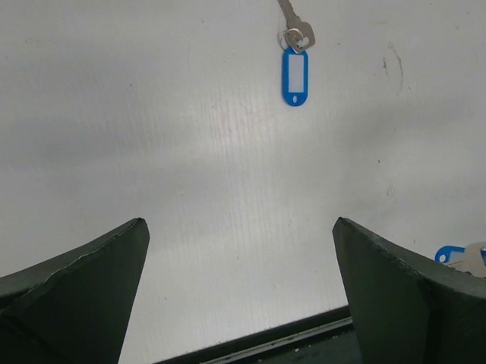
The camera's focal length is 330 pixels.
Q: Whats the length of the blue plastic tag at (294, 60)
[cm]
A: 4.4 cm
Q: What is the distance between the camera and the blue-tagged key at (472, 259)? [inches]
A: 14.9 in
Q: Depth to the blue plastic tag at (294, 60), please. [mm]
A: 270 mm
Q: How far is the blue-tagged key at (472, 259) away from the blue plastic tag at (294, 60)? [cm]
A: 31.3 cm
